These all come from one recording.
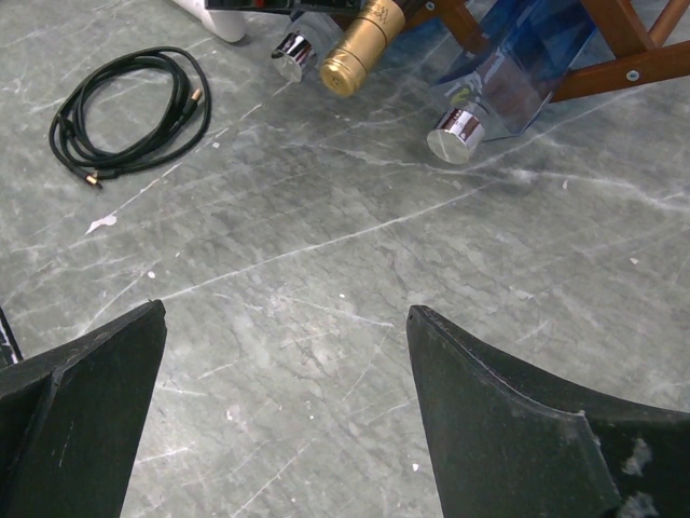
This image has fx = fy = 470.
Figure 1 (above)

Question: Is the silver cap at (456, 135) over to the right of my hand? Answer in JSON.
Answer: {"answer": true}

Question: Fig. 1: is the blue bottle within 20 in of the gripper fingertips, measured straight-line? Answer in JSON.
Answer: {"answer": true}

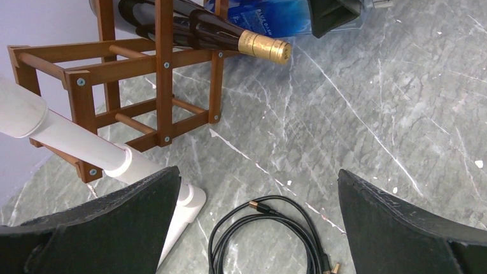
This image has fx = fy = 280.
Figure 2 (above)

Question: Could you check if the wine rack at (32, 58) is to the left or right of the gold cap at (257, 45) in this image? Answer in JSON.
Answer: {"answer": "left"}

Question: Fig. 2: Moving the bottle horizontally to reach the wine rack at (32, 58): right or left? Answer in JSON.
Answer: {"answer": "left"}

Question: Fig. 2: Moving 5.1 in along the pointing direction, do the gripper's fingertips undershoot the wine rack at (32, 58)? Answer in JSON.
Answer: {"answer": true}

